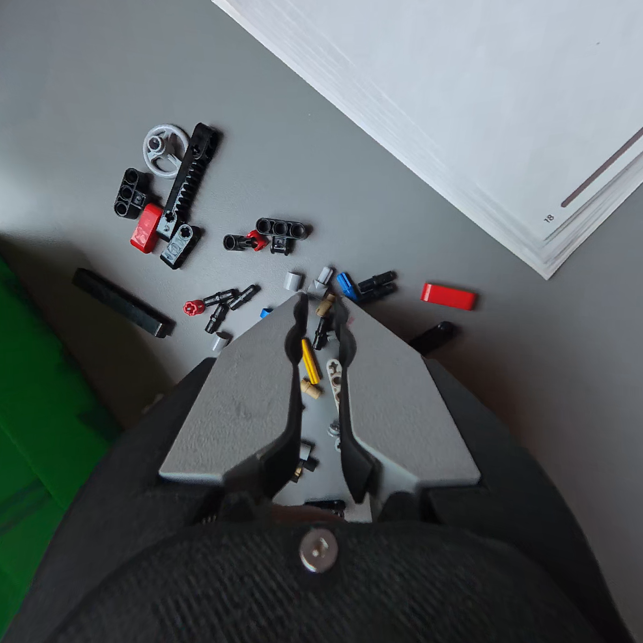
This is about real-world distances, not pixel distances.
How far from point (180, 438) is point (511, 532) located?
68 mm

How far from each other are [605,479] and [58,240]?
302 millimetres

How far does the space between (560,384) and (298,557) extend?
153 millimetres

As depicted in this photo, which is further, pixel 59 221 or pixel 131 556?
pixel 59 221

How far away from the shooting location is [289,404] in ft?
0.261

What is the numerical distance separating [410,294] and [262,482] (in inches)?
4.32

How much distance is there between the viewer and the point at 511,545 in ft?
0.173

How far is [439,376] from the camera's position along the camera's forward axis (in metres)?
0.088

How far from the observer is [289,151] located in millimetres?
148

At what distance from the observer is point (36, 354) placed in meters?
0.159

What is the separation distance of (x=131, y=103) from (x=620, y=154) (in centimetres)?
21.3

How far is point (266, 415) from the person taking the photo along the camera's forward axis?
0.077 metres

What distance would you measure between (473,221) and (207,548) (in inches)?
5.86

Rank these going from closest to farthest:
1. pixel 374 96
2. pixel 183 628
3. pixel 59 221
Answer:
pixel 183 628, pixel 374 96, pixel 59 221

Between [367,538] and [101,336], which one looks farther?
[101,336]

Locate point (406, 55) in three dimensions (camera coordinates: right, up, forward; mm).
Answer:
(35, 110, 135)

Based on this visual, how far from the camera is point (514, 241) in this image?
5.47 inches

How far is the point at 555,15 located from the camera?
0.410ft

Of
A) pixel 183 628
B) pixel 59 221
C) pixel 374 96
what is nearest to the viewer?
pixel 183 628

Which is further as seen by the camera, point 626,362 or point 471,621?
point 626,362

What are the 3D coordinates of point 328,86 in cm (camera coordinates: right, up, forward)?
(0.3, 10.2, 14.0)

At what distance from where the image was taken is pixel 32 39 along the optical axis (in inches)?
6.07

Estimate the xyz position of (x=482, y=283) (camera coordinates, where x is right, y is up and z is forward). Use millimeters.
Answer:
(74, 17, 146)
